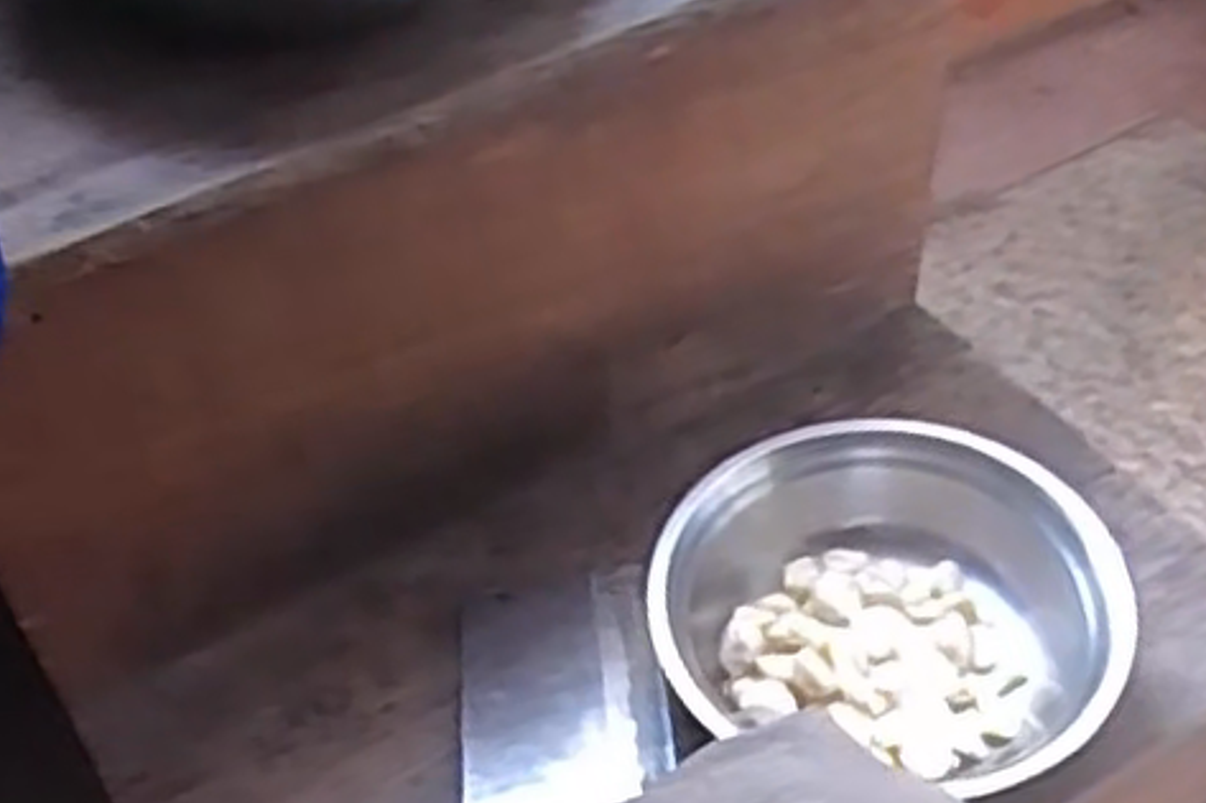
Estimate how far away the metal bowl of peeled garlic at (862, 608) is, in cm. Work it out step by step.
Edge pixels: (643, 602), (1139, 605)
Real size ≈ 22.3 cm
Apparent size = √((1139 − 643)² + (605 − 602)²) = 496 px
Focal length ≈ 1550 px
Depth = focal length × real size ÷ apparent size = 1550 × 22.3 ÷ 496 = 69.7 cm
